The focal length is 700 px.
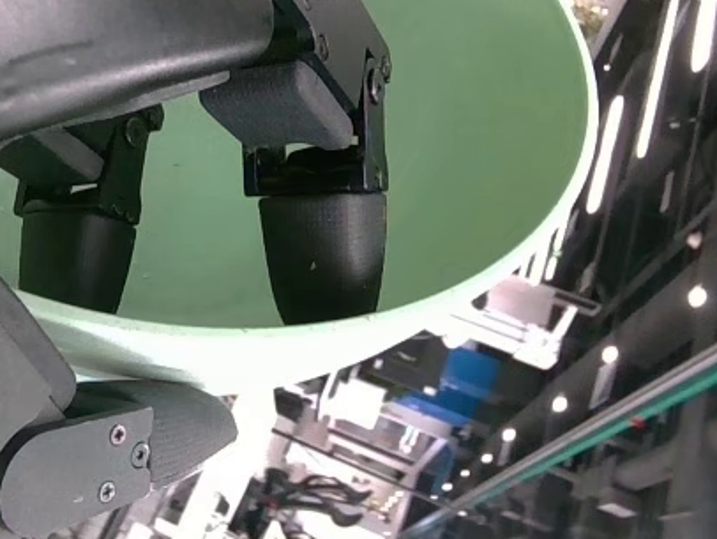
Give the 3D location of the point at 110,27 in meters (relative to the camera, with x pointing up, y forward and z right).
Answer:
(0.026, 0.070, -0.026)

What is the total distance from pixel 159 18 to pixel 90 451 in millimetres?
61

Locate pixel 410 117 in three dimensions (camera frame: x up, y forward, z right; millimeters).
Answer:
(51, 232, 17)

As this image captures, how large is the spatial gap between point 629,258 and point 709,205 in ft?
4.055

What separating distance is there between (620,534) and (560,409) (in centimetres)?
126.0

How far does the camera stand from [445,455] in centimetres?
702.5

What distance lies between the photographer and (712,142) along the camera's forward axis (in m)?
5.736

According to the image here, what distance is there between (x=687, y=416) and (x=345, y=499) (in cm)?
266.5

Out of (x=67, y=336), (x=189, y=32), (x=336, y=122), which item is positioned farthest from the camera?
(x=336, y=122)

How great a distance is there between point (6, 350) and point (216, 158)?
157 mm

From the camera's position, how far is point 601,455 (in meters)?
6.352

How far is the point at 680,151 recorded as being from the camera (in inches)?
244.70

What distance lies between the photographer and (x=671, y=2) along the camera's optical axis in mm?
5879

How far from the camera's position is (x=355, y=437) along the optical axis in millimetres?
6647

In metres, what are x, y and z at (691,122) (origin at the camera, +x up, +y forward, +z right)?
(1.262, 6.118, 2.836)

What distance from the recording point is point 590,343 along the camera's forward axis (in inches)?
273.34

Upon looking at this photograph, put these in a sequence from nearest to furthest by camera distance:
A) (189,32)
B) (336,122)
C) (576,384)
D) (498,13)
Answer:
(189,32)
(336,122)
(498,13)
(576,384)

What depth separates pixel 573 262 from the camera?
23.128 feet

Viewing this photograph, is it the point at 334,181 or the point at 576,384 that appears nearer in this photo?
the point at 334,181

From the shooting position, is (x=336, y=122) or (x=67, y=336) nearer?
(x=67, y=336)

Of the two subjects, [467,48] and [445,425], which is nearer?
[467,48]

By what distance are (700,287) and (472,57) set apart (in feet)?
19.071

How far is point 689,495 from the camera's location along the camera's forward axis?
472.6 cm
